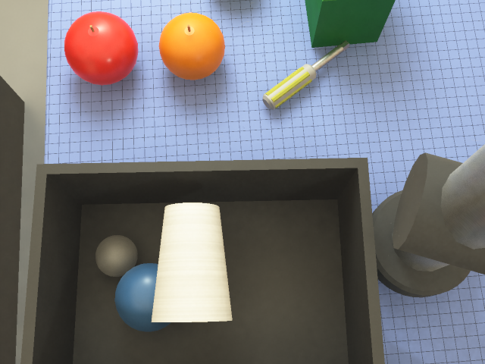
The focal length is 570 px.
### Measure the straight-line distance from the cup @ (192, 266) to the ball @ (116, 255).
The straight-line distance between the cup @ (192, 266) and the ball @ (116, 255) is 0.111 meters.

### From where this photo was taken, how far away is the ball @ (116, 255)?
From where the picture was taken, the ball @ (116, 255) is about 0.572 meters away.

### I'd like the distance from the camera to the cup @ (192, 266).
The distance from the camera to the cup @ (192, 266) comes out to 0.496 meters.

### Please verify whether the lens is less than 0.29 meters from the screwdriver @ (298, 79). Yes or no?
No.

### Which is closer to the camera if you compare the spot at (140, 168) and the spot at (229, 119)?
When the spot at (140, 168) and the spot at (229, 119) are compared by distance to the camera, the closer is the spot at (140, 168).

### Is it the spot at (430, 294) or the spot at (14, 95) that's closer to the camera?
Comparing the spot at (430, 294) and the spot at (14, 95), the smaller distance from the camera belongs to the spot at (430, 294).

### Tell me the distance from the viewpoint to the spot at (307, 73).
The spot at (307, 73) is at a depth of 0.651 meters.

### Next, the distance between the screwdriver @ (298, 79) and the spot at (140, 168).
The estimated distance from the spot at (140, 168) to the screwdriver @ (298, 79) is 0.229 meters.

